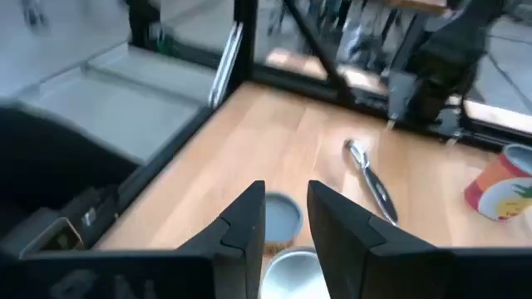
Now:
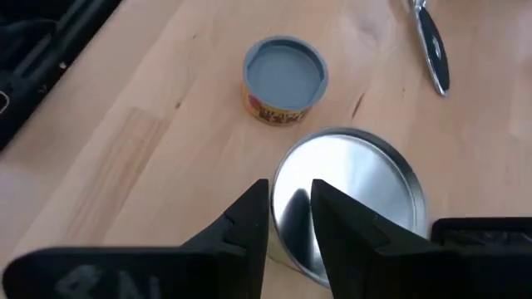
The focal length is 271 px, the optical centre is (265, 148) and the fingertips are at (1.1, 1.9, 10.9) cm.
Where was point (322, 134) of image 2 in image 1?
[298, 250]
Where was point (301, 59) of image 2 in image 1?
[284, 206]
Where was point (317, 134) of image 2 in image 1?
[296, 249]
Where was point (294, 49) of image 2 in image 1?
[281, 202]
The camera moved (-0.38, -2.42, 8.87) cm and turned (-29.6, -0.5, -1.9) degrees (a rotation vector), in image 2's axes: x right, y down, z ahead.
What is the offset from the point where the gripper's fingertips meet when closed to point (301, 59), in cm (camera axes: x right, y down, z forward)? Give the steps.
Same point in image 1: (284, 206)
Lens distortion: small
With the camera's turn undone = (284, 206) rotated by (29.6, 0.5, 1.9) degrees = (287, 63)
Shift in x = 287 - 301 = -14 px
Pixels from centre = 287 - 265 = 22 px
Depth = (focal length × move right - pixels from centre × move ahead) / shift = (271 × (-0.38) - 22 × 8.87) / (-14) = (-102.98 - 195.14) / (-14) = -298.12 / (-14) = 21.3 cm
Right of the camera = (x - centre x) × depth / focal length = (301 - 265) × 21.3 / 271 = 2.8 cm
Down from the camera = (y - centre y) × depth / focal length = (59 - 148) × 21.3 / 271 = -7.0 cm
From the fingertips = (right, down, depth) - fingertips = (2.8, -7.0, 21.3) - (1.1, 1.9, 10.9) = (1.7, -8.9, 10.4) cm
If I closed now, would that point be between the fingertips? no
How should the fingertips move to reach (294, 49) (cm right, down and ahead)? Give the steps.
Same point in image 1: (281, 202)
Lens distortion: small, but there's too little parallax to triangulate reliably
Depth by eye ≈ 21.3 cm
Right of the camera = (x - centre x) × depth / focal length = (294 - 265) × 21.3 / 271 = 2.3 cm
Down from the camera = (y - centre y) × depth / focal length = (49 - 148) × 21.3 / 271 = -7.8 cm
From the fingertips = (right, down, depth) - fingertips = (2.3, -7.8, 21.3) - (1.1, 1.9, 10.9) = (1.2, -9.7, 10.4) cm
If I closed now, would that point be between the fingertips? no
